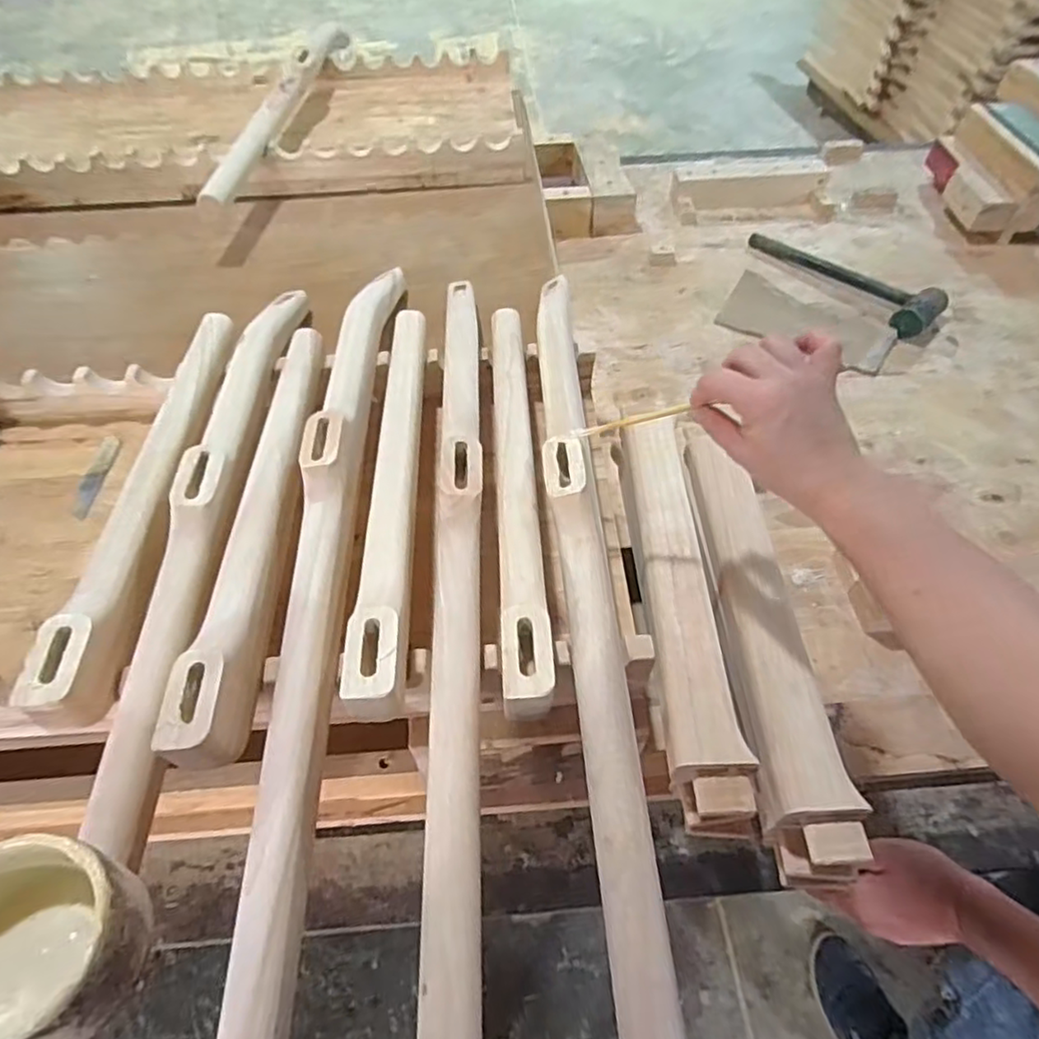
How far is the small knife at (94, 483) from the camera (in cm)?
64.0
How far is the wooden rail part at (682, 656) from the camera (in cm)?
58.3
